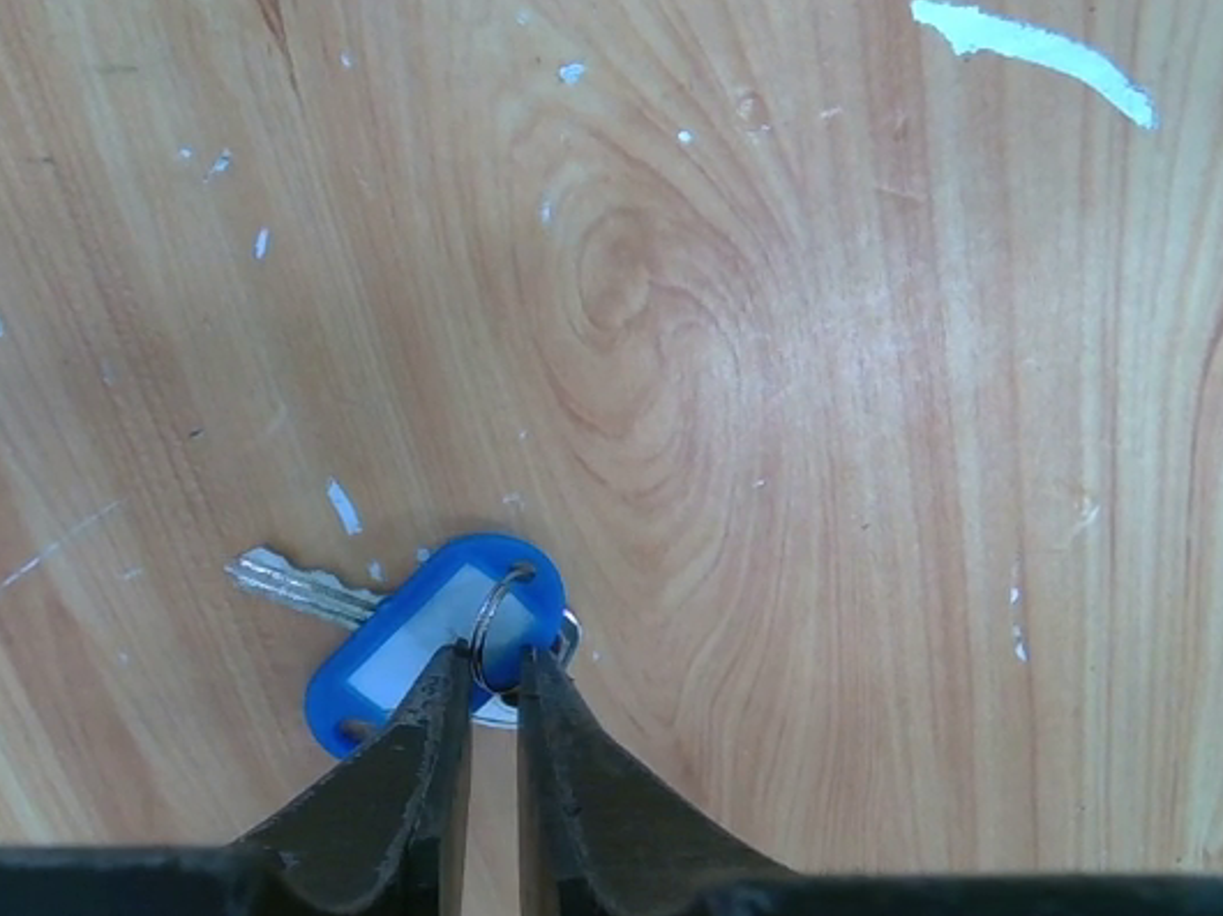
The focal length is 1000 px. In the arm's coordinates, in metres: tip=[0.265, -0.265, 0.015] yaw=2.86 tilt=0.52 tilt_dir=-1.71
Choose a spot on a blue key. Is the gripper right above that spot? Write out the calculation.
Blue key: at (423, 619)
Spot straight below the gripper: (498, 649)
Gap right in the image ~ -0.011 m
Gap up in the image ~ 0.006 m
Image right, in the arm's axes = (cos(yaw), sin(yaw)) = (cos(2.86), sin(2.86)) = (-0.961, 0.278)
Image up, in the arm's axes = (-sin(yaw), cos(yaw)) = (-0.278, -0.961)
Move = gap right * image right + gap up * image up = -0.011 * (-0.961, 0.278) + 0.006 * (-0.278, -0.961) = (0.009, -0.009) m
Target = tip + move = (0.265, -0.265) + (0.009, -0.009) = (0.274, -0.274) m
Distance to move = sqrt(0.009**2 + (-0.009)**2) = 0.013 m
Lined up (within 0.02 m)? 0.013 < 0.02, so yes
